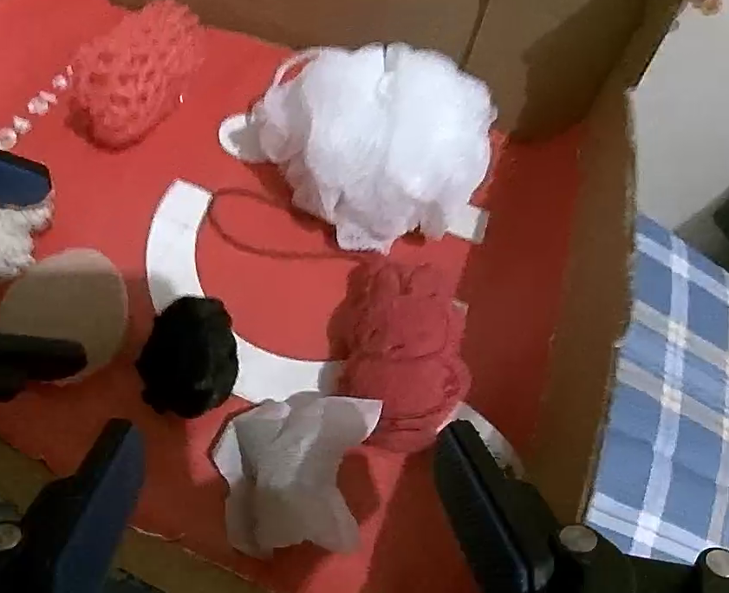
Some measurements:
Question: From the camera, how far is point column 598, row 523?
Answer: Around 189 mm.

Question: Give the depth of point column 308, row 76 relative to the camera.
Answer: 189 mm, roughly.

Question: What is the distance between point column 308, row 76 and point column 523, row 539, measured point to point?
Answer: roughly 171 mm

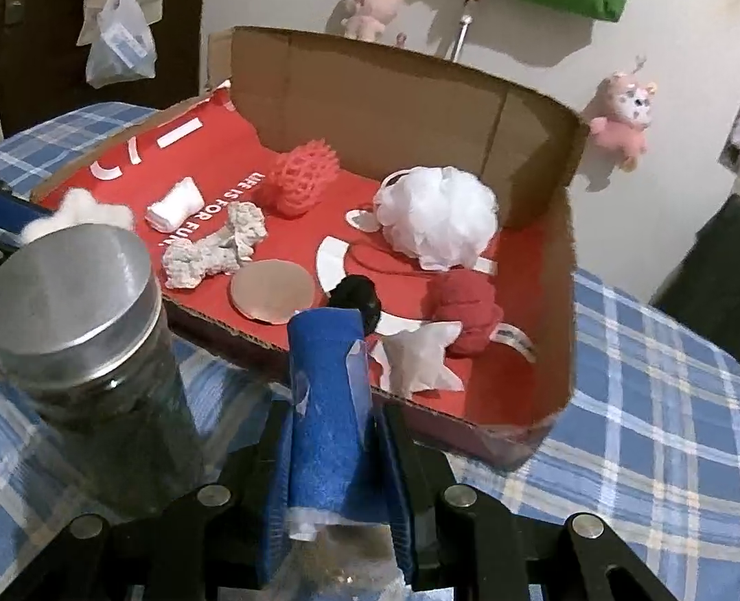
Question: From the camera, how far is point column 290, row 44?
Answer: Around 354 mm.

Question: Give the depth of point column 149, row 311 relative to the camera.
Answer: 102 mm, roughly.

Question: What is the distance between point column 425, row 486 and point column 290, row 44, measured point to point?
Answer: roughly 406 mm

